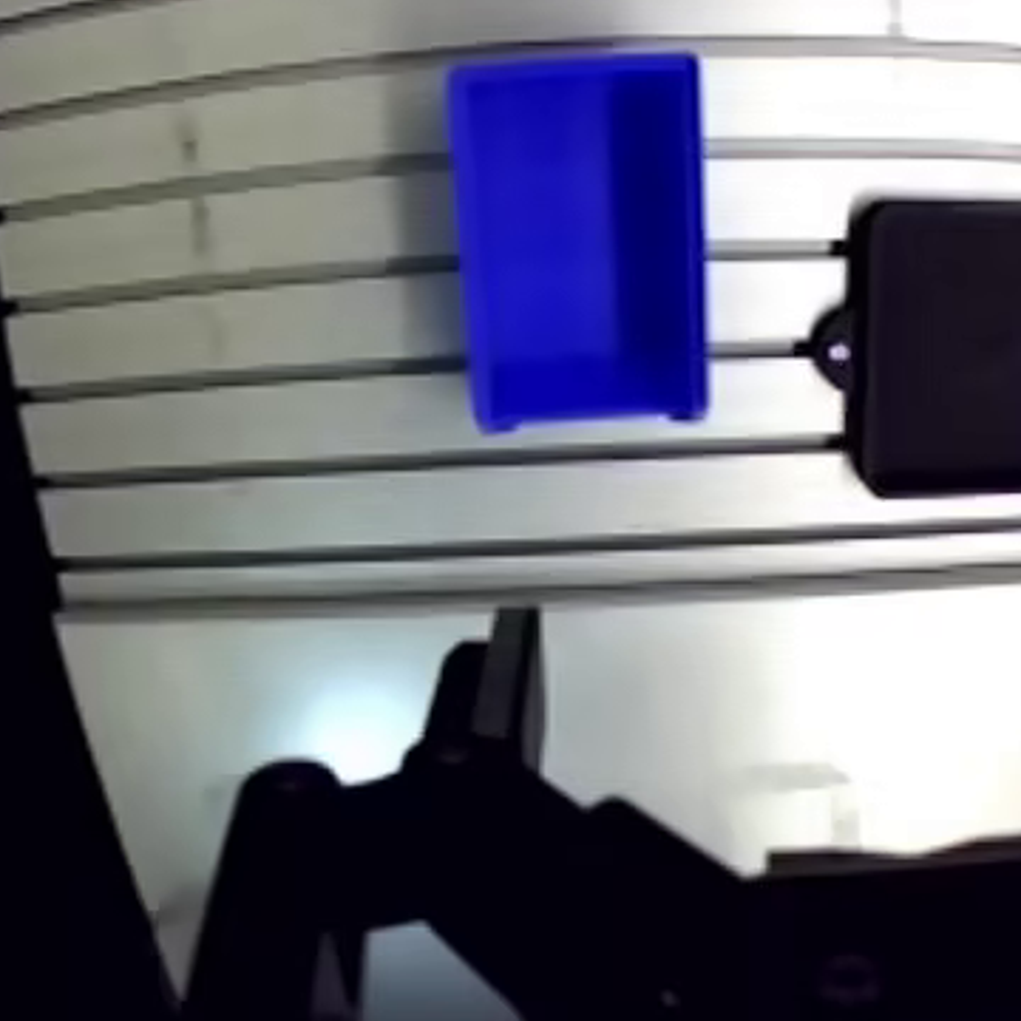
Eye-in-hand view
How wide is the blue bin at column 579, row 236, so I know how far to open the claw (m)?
0.102 m
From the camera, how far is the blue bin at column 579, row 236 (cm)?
50.5 cm
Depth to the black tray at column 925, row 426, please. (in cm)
54.0 cm
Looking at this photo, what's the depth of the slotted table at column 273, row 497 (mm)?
551 mm
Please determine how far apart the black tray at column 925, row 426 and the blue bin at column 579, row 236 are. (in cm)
19.8 cm
